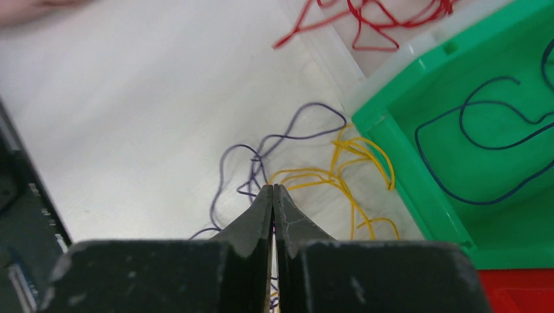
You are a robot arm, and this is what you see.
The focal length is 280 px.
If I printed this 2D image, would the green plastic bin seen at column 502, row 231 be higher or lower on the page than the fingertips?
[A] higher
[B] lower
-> B
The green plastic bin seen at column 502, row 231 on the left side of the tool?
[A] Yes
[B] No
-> B
